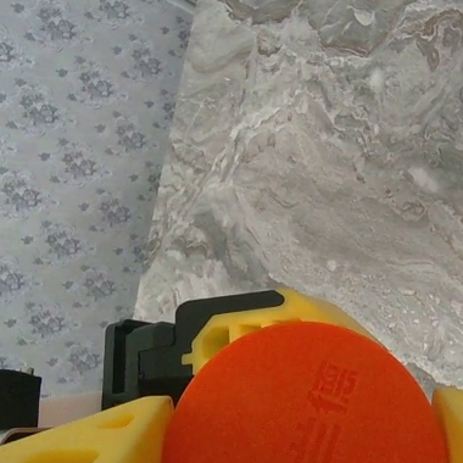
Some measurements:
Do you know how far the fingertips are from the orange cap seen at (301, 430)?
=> 1.3 cm
